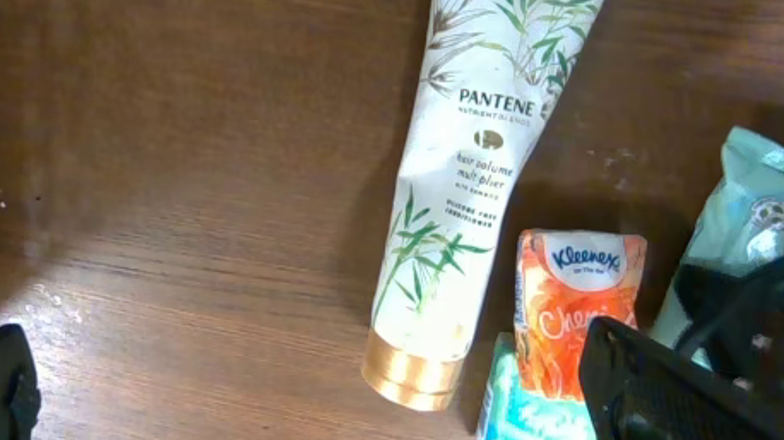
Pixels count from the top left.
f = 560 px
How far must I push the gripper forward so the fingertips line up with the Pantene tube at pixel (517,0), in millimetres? 168mm
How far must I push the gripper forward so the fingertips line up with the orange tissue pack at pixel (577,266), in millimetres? 132mm
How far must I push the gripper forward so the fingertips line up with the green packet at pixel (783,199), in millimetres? 119mm
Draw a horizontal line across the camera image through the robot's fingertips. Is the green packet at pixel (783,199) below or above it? above
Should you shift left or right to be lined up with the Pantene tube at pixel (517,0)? right
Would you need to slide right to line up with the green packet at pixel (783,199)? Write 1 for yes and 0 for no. 1
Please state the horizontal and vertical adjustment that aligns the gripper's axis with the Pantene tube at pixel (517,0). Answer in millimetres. right: 87mm and up: 28mm
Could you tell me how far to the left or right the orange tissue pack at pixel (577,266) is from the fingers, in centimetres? right: 12.1cm
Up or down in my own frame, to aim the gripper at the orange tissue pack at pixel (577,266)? down
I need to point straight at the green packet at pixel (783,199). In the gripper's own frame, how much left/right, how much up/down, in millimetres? right: 189mm and down: 40mm
